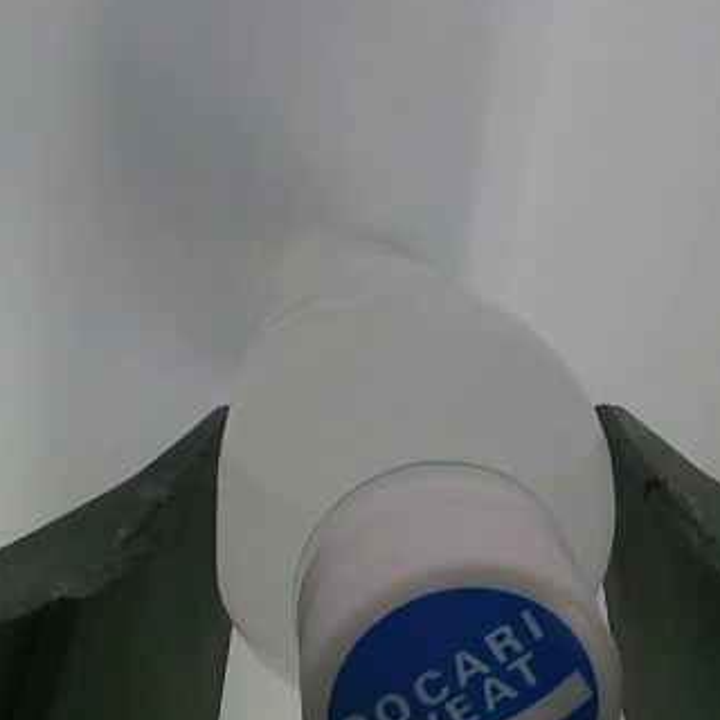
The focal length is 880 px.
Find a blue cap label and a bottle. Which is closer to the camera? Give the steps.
Blue cap label: pixel (464, 696), depth ≈ 7.7 cm
Bottle: pixel (415, 471), depth ≈ 9.8 cm
Depths: 7.7 < 9.8
Answer: blue cap label
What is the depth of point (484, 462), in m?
0.114
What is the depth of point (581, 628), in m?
0.078
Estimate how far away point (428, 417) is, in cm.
11.5
